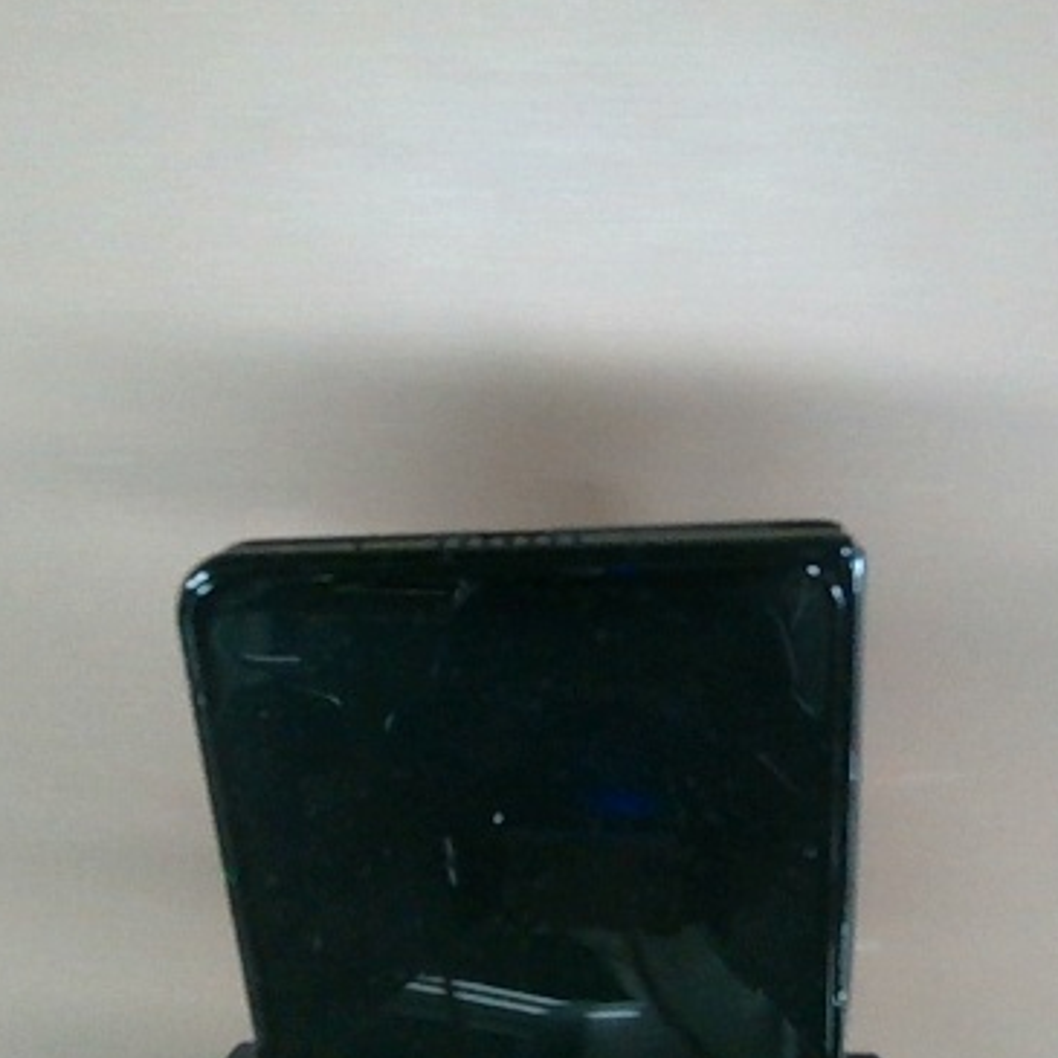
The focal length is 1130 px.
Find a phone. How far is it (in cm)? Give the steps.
Pixel: (534, 775)
Edge pixels: (242, 949), (847, 949)
Apparent span = 847 − 242 = 605 px
True span ≈ 7.0 cm
Depth = focal length × true span / apparent span = 1130 × 7.0 / 605 = 13.1 cm
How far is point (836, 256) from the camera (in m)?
0.21
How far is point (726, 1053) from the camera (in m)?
0.13
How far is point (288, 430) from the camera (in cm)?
21.6
